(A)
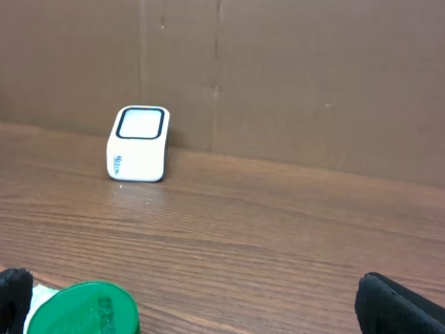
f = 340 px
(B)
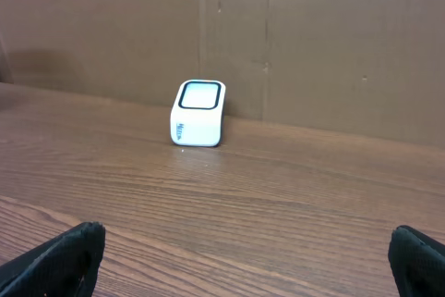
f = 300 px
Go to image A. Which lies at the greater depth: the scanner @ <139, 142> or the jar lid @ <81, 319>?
The scanner.
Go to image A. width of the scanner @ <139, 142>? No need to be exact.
The scanner @ <139, 142>: about 92 millimetres.
